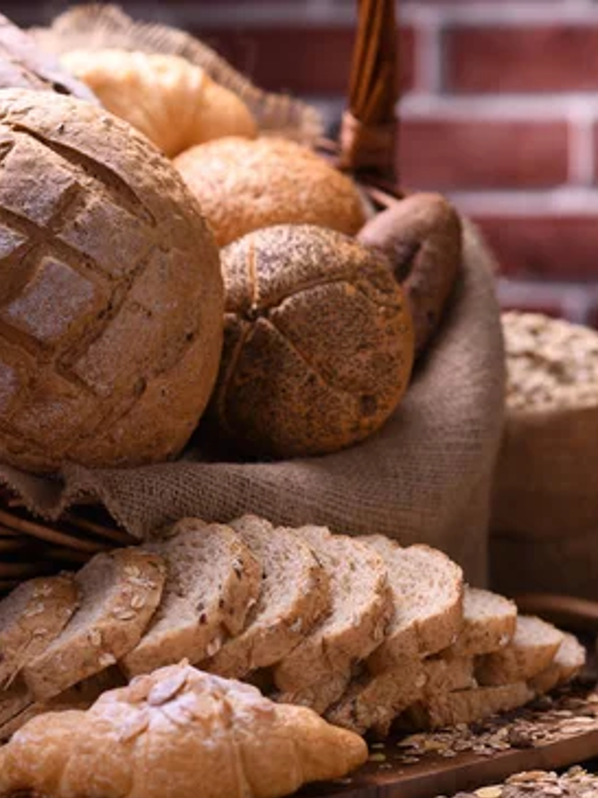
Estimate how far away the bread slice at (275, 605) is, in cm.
156.9
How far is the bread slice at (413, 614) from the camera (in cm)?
160.2
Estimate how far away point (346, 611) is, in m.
1.577
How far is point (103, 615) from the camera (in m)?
1.544
